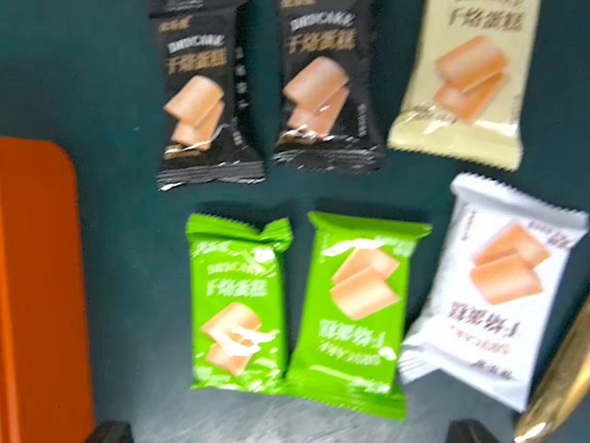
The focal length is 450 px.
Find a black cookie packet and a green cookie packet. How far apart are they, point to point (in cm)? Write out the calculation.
Black cookie packet: at (195, 19), depth ≈ 21.7 cm
Green cookie packet: at (351, 326), depth ≈ 20.3 cm
Gap in the image plane ≈ 15.3 cm
Depth gap = 21.7 - 20.3 = 1.4 cm
Distance = sqrt(gap in the image plane^2 + depth gap^2) = sqrt(15.3^2 + 1.4^2) = 15.4 cm
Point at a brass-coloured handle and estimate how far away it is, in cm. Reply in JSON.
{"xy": [579, 360], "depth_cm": 19.2}
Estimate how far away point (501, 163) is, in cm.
19.7
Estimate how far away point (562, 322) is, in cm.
20.0
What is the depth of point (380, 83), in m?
0.21
